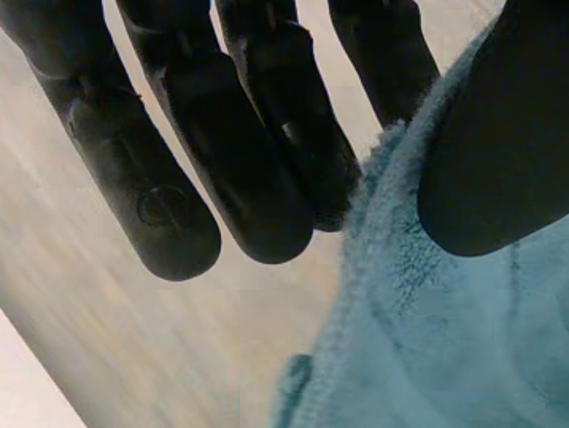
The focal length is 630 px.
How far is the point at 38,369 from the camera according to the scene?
60.7 centimetres

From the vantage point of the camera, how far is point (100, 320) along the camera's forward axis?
0.627 meters

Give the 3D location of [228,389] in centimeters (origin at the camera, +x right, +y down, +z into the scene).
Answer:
(-5.3, 16.6, 58.6)

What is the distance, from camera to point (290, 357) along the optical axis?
1.900ft

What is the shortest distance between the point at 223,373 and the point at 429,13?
404mm

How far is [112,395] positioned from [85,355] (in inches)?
1.91

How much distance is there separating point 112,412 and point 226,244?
0.646 feet

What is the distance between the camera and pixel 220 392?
58.7 cm

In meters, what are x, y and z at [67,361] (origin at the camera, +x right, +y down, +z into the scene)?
(-0.213, 0.146, 0.624)

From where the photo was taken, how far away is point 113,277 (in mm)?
633

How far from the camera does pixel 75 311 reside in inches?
24.98

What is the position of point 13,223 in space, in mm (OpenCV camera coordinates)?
(-277, 11, 670)

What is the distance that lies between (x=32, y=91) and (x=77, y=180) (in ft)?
0.373

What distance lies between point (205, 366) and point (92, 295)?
137 millimetres

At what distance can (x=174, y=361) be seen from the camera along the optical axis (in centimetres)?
60.3

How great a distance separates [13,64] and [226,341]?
38.0 centimetres

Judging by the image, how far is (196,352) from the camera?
600mm

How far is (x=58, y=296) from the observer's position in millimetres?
642
